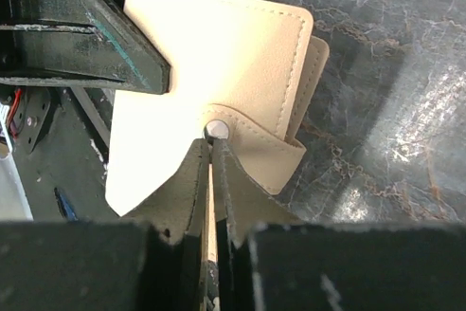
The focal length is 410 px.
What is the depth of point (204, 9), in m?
0.15
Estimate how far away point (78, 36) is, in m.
0.17
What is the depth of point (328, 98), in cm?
18.0
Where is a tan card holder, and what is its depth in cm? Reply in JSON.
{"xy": [243, 55], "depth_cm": 14.9}
